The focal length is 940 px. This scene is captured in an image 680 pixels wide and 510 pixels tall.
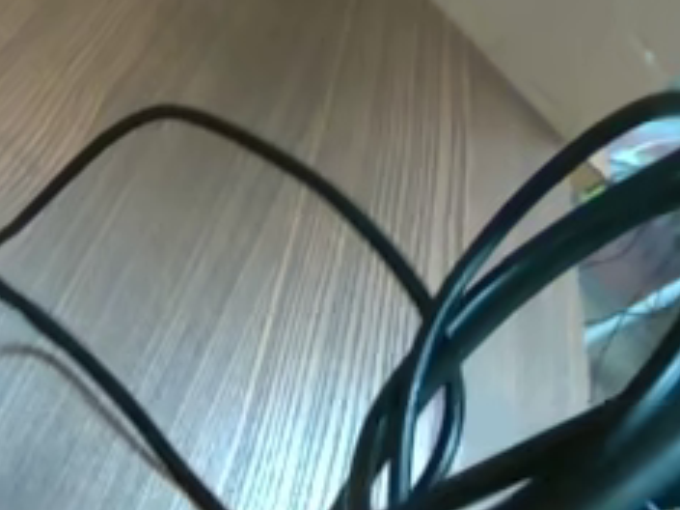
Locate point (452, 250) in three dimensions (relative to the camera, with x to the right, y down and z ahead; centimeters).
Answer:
(7.5, -0.3, 63.0)

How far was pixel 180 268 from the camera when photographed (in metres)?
0.430

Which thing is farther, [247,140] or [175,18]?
[175,18]

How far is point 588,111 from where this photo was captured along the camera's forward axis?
2.878 feet

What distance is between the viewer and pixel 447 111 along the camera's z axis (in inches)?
29.04

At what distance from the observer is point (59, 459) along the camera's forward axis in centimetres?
33.5

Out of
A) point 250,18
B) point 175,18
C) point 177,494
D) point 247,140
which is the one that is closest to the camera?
point 177,494

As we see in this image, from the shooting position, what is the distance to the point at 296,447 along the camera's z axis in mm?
427

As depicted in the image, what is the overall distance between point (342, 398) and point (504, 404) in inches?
5.92

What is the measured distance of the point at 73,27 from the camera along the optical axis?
46.1 cm

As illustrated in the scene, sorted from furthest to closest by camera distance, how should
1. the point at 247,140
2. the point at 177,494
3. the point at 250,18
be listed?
the point at 250,18 > the point at 247,140 > the point at 177,494

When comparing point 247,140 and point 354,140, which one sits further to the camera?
point 354,140

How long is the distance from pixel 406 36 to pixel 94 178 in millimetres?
400

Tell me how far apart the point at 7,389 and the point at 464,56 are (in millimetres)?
584

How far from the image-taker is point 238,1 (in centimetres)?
59.0

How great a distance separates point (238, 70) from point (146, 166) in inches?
4.92

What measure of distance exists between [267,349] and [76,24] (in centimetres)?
18.5

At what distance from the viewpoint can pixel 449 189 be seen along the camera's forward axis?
675mm

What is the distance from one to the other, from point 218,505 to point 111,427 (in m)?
0.054

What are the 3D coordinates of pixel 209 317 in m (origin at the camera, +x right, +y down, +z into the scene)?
(-0.060, 0.028, 0.428)

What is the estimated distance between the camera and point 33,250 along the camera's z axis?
0.373 metres

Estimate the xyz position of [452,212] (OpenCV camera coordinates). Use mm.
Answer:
(78, -29, 657)

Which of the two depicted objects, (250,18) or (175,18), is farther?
(250,18)
